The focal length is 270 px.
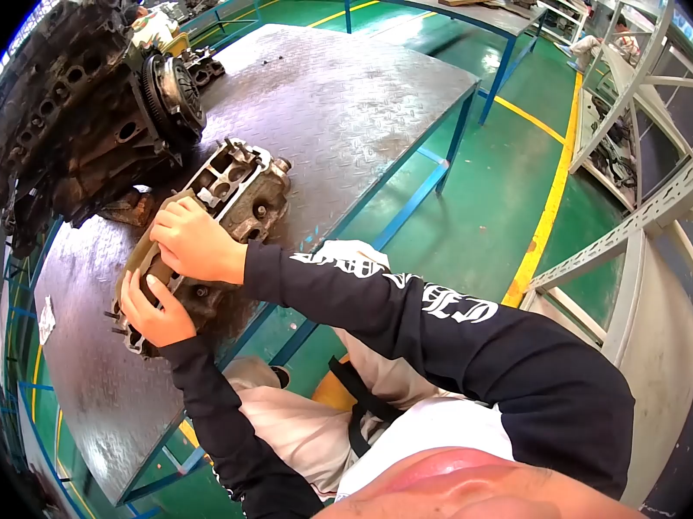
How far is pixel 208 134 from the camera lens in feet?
2.044

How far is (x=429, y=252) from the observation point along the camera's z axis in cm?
115.7

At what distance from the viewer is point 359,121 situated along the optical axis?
1.833 ft

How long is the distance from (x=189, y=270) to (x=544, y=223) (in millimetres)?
1507

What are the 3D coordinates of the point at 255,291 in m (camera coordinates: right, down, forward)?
(-0.110, 0.038, 0.307)

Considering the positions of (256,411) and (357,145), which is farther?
(357,145)

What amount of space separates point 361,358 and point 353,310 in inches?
5.66

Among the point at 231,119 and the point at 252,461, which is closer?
the point at 252,461

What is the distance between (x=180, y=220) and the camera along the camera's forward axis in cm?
27.8

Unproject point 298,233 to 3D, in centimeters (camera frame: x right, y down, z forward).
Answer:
(-8.8, -4.8, 47.9)

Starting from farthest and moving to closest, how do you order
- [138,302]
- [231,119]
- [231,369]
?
1. [231,119]
2. [231,369]
3. [138,302]

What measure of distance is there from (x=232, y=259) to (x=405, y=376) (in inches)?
12.25

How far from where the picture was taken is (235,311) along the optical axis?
0.447 metres

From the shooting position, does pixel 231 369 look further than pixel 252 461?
Yes

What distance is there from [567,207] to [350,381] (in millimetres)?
1504

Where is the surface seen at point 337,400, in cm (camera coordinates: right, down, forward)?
(-2.5, 35.3, 59.9)

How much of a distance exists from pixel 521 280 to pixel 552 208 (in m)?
0.520

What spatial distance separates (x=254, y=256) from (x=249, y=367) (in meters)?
0.447

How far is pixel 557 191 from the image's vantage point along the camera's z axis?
1174mm

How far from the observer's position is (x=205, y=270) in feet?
0.946

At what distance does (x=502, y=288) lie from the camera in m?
1.058

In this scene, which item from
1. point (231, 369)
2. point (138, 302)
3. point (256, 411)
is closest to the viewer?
point (138, 302)

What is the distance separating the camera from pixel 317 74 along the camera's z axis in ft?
2.145
